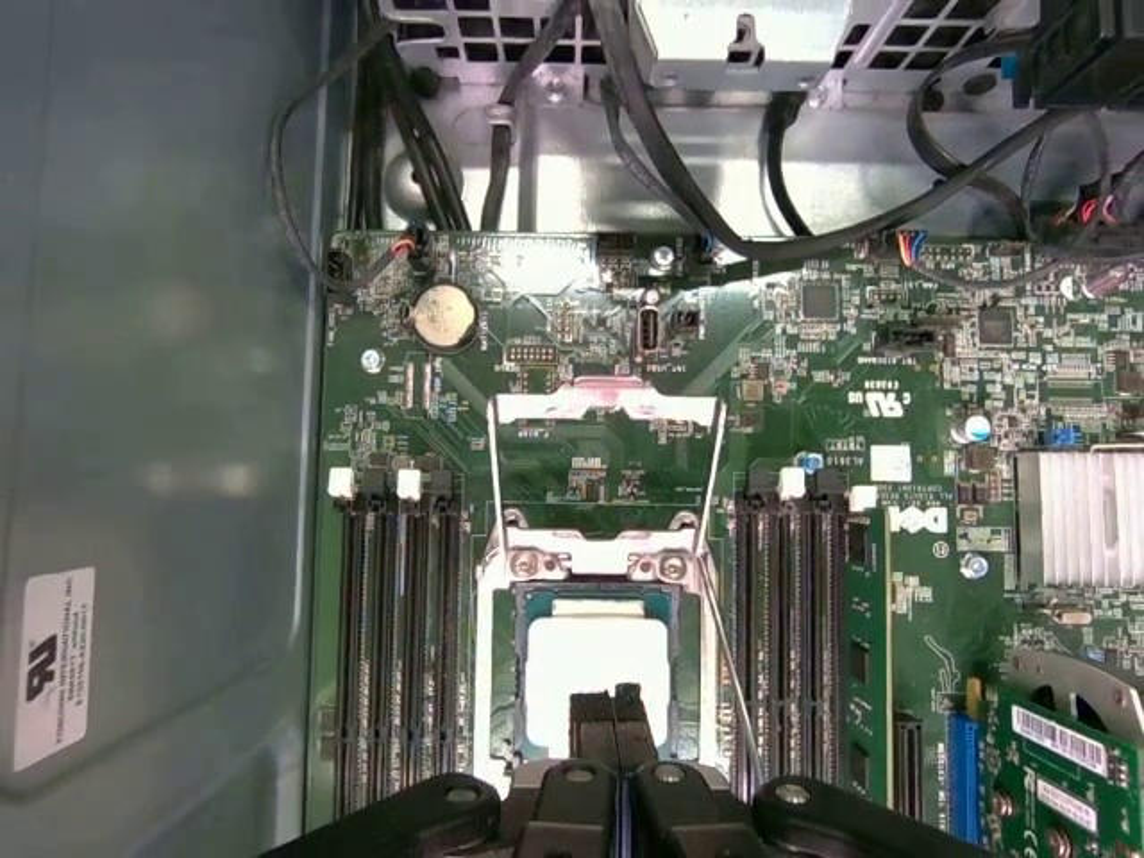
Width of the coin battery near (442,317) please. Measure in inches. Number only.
0.9
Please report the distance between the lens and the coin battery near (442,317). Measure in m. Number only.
0.227
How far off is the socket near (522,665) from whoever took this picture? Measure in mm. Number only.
217
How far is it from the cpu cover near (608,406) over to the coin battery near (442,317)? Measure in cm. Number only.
6.0
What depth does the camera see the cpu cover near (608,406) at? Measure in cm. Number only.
22.9
